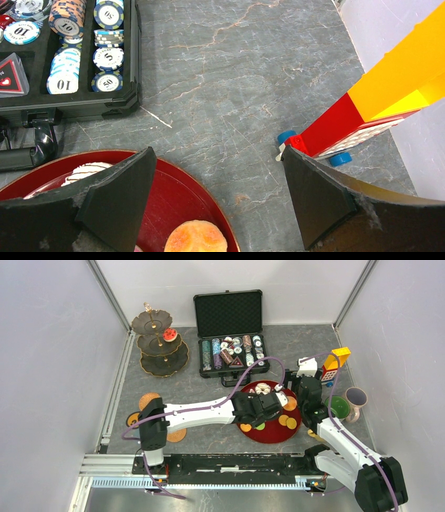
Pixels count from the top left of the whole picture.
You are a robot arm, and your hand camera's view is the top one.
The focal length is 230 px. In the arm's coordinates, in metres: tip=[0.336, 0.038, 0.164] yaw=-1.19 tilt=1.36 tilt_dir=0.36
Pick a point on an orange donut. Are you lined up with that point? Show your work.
Orange donut: at (196, 237)
Where the gripper would land if lowered vertically: (207, 191)
Gap right in the image: about -0.010 m
Gap up in the image: about -0.050 m
Image right, in the arm's axes = (cos(yaw), sin(yaw)) = (cos(-1.19), sin(-1.19)) = (0.372, -0.928)
Image up, in the arm's axes = (-sin(yaw), cos(yaw)) = (0.928, 0.372)
Move = gap right * image right + gap up * image up = -0.010 * (0.372, -0.928) + (-0.050) * (0.928, 0.372) = (-0.050, -0.009) m
Goal = tip + move = (0.336, 0.038) + (-0.050, -0.009) = (0.286, 0.029) m
Length of the move = sqrt((-0.050)^2 + (-0.009)^2) = 0.051 m
Lined up (within 0.02 m)? 0.051 >= 0.02, so no
